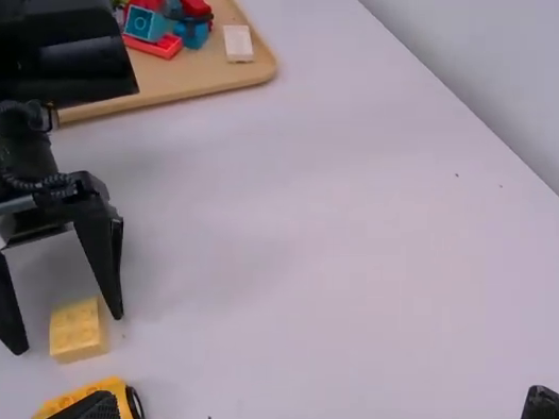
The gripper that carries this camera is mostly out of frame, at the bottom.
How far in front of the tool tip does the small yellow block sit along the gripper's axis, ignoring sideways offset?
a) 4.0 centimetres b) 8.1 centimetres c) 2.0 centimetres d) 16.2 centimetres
d)

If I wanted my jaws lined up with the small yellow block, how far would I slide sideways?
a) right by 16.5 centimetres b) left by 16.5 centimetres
b)

